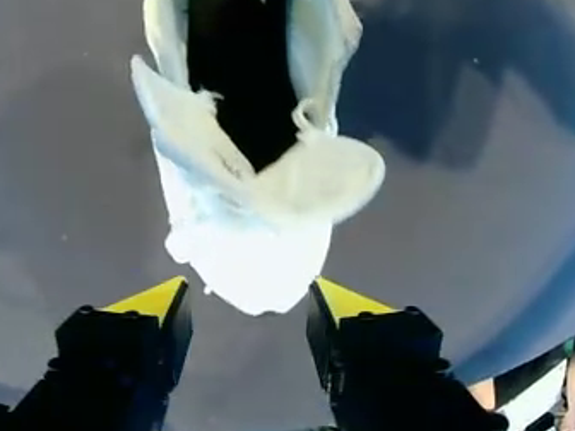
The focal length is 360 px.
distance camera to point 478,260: 0.316 meters.
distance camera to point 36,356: 0.300 meters.
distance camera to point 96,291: 0.271 meters.
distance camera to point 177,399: 0.338 meters.
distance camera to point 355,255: 0.288 meters.
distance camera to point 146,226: 0.253 meters.
